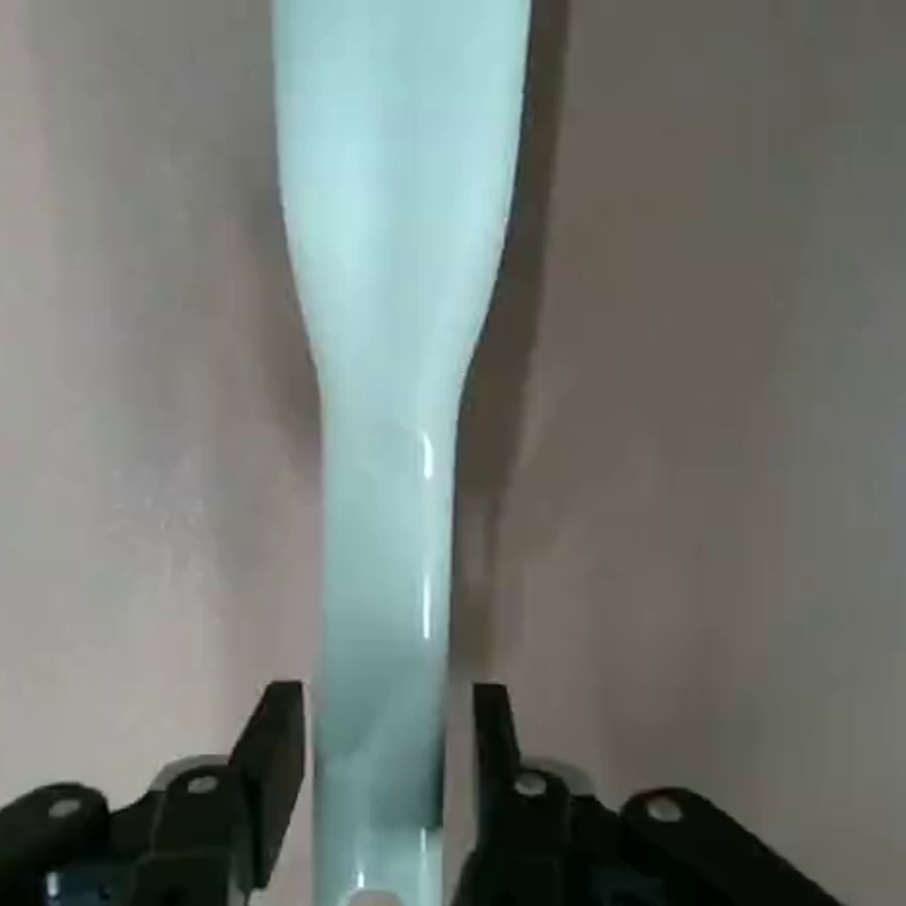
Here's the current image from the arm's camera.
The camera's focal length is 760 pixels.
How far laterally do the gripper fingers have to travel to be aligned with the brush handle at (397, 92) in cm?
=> Right: 0.4 centimeters.
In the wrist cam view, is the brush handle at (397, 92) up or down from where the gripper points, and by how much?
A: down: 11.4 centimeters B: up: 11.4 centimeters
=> B: up: 11.4 centimeters
